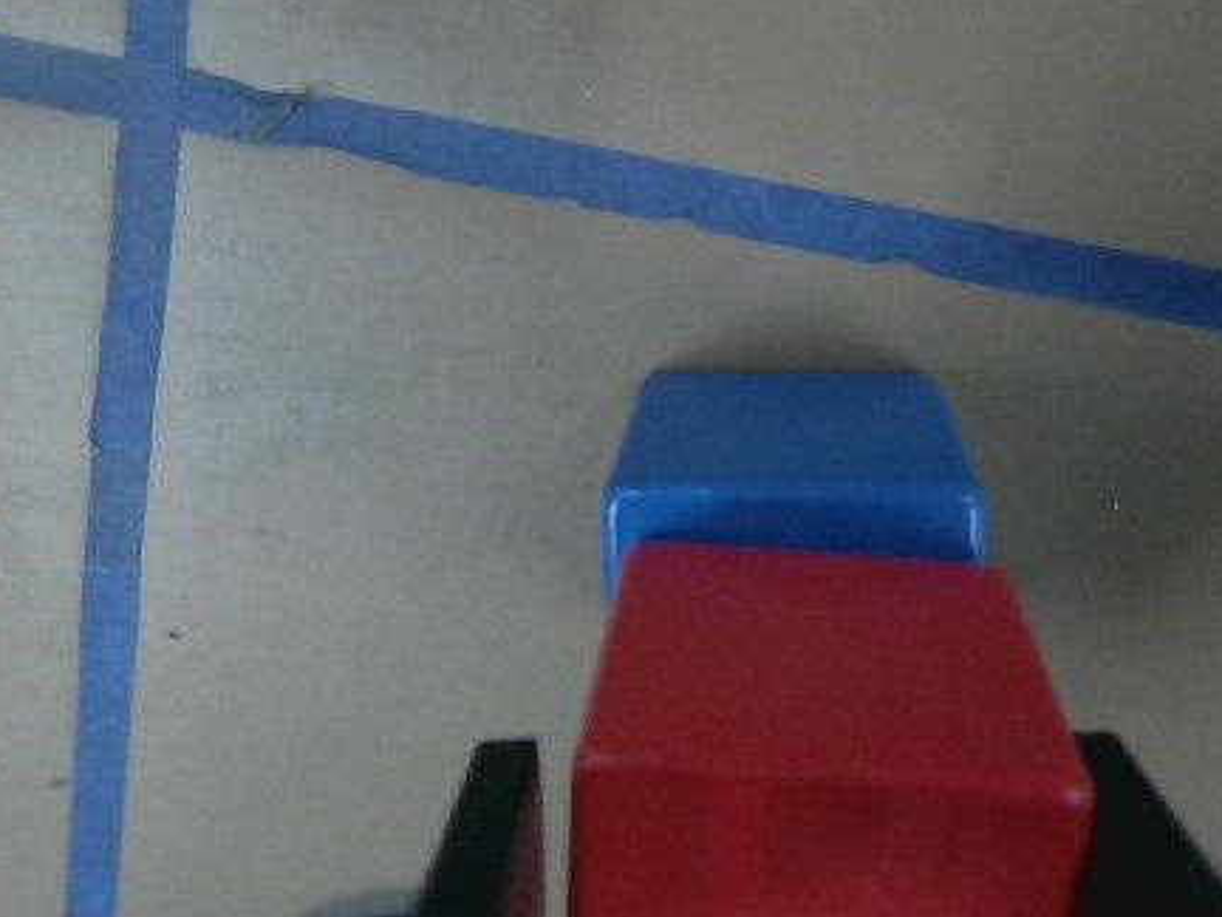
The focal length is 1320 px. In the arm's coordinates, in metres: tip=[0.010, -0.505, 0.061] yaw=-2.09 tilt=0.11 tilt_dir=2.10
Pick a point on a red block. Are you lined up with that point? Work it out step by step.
Red block: at (818, 757)
Spot straight below the gripper: (792, 802)
Error right in the picture: about 0.002 m
Error up in the picture: about 0.021 m
Picture right, in the arm's axes = (cos(yaw), sin(yaw)) = (cos(-2.09), sin(-2.09)) = (-0.496, -0.868)
Picture up, in the arm's axes = (-sin(yaw), cos(yaw)) = (0.868, -0.496)
Move = error right * picture right + error up * picture up = 0.002 * (-0.496, -0.868) + 0.021 * (0.868, -0.496) = (0.017, -0.012) m
Target = tip + move = (0.010, -0.505) + (0.017, -0.012) = (0.027, -0.517) m
Length of the move = sqrt(0.017^2 + (-0.012)^2) = 0.021 m
Lined up (within 0.02 m)? 0.021 >= 0.02, so no
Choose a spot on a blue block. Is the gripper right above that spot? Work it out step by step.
Blue block: at (790, 468)
Spot straight below the gripper: (792, 802)
Error right in the picture: about 0.000 m
Error up in the picture: about 0.036 m
Picture right, in the arm's axes = (cos(yaw), sin(yaw)) = (cos(-2.09), sin(-2.09)) = (-0.496, -0.868)
Picture up, in the arm's axes = (-sin(yaw), cos(yaw)) = (0.868, -0.496)
Move = error right * picture right + error up * picture up = 0.000 * (-0.496, -0.868) + 0.036 * (0.868, -0.496) = (0.031, -0.018) m
Target = tip + move = (0.010, -0.505) + (0.031, -0.018) = (0.041, -0.523) m
Length of the move = sqrt(0.031^2 + (-0.018)^2) = 0.036 m
Lined up (within 0.02 m)? 0.036 >= 0.02, so no
